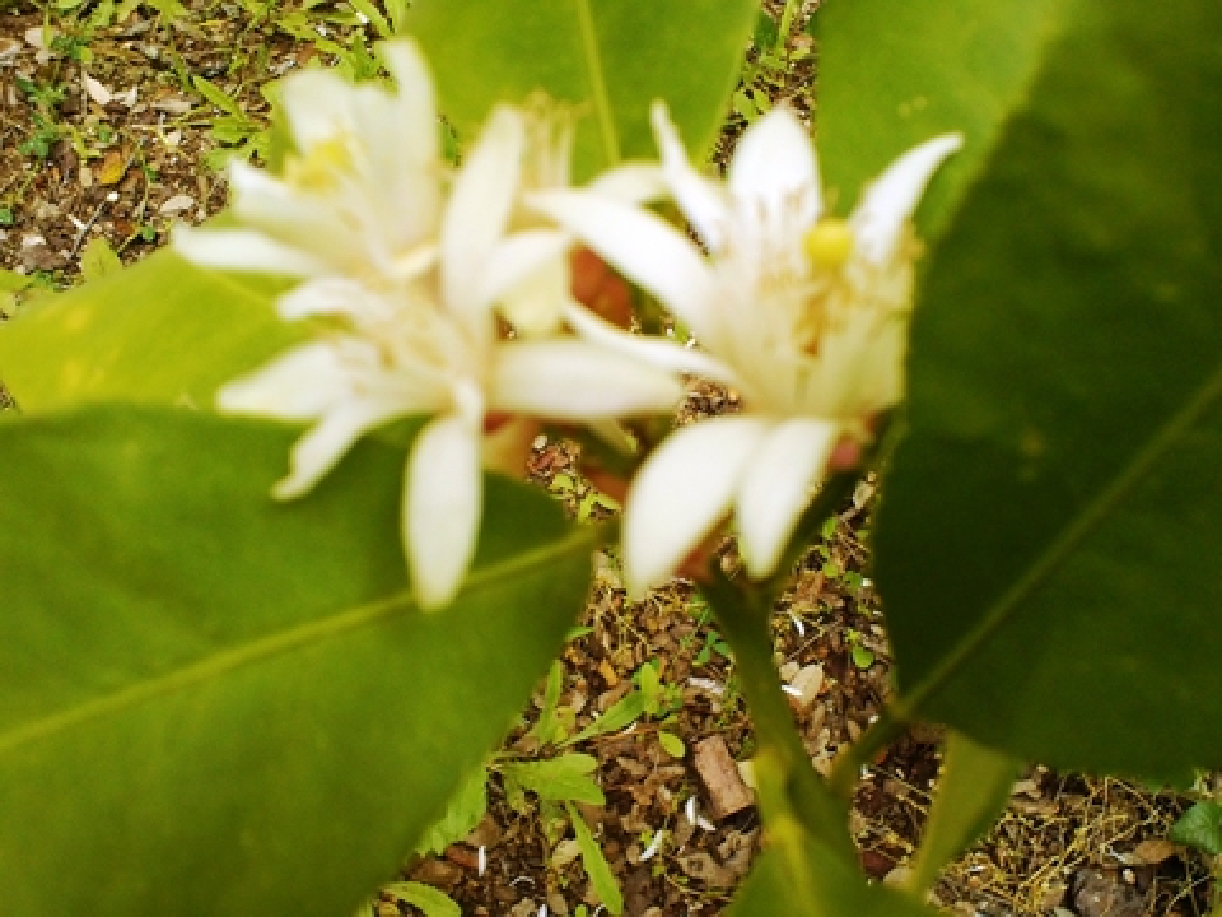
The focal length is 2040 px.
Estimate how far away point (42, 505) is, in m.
0.185
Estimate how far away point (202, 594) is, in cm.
18.6
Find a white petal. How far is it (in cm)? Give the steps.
Location: (406, 151)
Opposite edges: (403, 39), (406, 248)
Size in the image = √((406 - 403)² + (248 - 39)²) = 209 px
Physical size ≈ 1.9 cm
Distance from the camera = focal length · physical size / size in the image = 2040 · 1.9 / 209 = 18.5 cm
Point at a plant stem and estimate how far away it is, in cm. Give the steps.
Location: (775, 722)
Opposite edges: (719, 571), (851, 862)
Size in the image = √((851 - 719)² + (862 - 571)²) = 320 px
Physical size ≈ 3.1 cm
Distance from the camera = focal length · physical size / size in the image = 2040 · 3.1 / 320 = 19.8 cm
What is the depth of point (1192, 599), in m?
0.177
